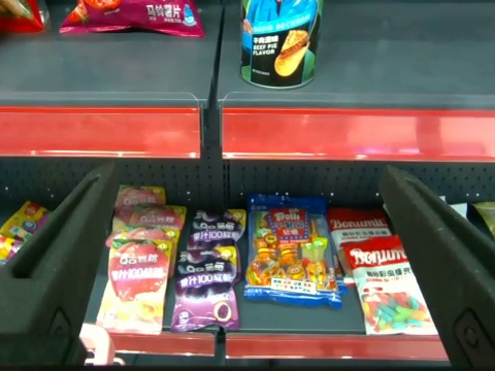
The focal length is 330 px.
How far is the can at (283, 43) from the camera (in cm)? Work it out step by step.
True span: about 5.9 cm
Opposite edges: (242, 43), (317, 44)
Span in the image = sqrt((317 - 242)^2 + (44 - 43)^2) = 75 px
Depth = focal length * true span / span in the image = 330 * 5.9 / 75 = 26.0 cm
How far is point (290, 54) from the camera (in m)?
0.26
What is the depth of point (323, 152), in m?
0.26
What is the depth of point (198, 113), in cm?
25.5
